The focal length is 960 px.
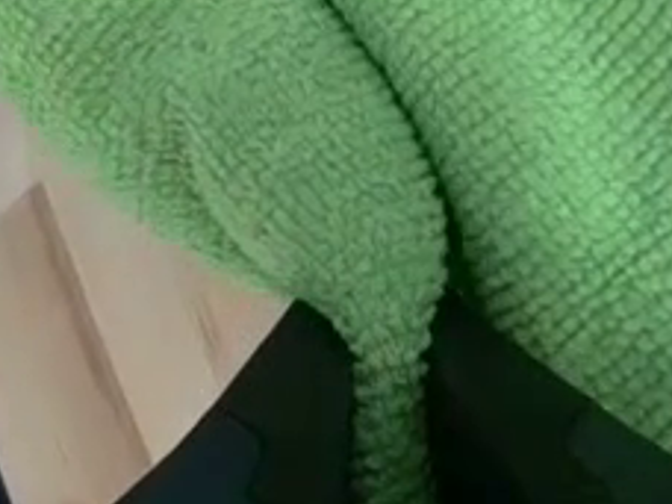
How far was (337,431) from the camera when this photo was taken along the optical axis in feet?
0.239

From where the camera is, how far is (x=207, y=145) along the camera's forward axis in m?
0.101

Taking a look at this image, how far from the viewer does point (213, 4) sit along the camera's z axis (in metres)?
0.106

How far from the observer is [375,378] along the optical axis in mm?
90

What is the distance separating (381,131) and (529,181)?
16mm

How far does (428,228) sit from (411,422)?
2.1 cm

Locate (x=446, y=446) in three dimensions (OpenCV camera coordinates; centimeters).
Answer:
(0.9, 1.6, 7.9)

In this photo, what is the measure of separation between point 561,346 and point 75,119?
2.32 inches

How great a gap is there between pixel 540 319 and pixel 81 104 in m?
0.056

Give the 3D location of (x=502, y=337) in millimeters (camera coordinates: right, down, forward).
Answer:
(15, 8, 91)

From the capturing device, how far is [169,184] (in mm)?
105

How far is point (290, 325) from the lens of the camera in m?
0.094

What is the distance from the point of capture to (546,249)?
97mm

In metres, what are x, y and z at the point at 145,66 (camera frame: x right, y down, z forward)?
(-0.022, -0.021, 0.105)

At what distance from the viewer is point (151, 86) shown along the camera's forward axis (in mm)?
105

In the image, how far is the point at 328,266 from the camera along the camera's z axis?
0.311 ft
